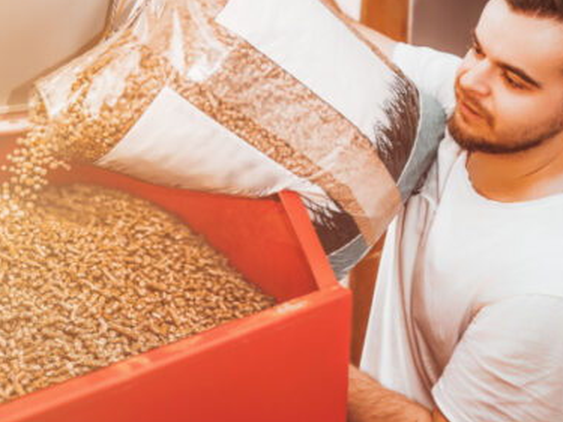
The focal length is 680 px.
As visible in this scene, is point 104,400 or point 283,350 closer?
point 104,400

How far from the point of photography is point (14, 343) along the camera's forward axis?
0.82 metres

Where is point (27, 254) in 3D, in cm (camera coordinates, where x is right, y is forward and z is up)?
(-35, 98, -6)

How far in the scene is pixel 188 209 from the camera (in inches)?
44.1

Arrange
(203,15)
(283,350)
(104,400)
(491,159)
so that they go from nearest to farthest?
(104,400) < (283,350) < (203,15) < (491,159)

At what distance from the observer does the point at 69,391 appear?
62 centimetres

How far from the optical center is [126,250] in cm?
100

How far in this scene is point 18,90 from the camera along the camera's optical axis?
1282mm

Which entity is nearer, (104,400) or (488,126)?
(104,400)

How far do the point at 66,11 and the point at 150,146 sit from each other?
1.42 ft

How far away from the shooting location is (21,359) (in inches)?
31.2

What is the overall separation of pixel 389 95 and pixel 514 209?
1.01ft

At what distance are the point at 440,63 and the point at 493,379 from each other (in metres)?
0.57

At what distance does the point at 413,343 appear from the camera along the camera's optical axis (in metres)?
1.26

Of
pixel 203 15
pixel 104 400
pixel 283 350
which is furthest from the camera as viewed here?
pixel 203 15

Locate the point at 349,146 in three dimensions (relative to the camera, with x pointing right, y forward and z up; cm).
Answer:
(9, 92, 9)

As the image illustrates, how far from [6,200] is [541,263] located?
82 centimetres

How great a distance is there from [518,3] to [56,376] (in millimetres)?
778

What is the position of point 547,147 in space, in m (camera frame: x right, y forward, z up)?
(0.43, 1.08, 0.10)

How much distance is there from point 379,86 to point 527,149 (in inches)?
11.4

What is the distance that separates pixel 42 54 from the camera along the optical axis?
1.22m

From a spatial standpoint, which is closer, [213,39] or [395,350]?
[213,39]

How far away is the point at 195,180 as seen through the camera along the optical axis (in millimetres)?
917
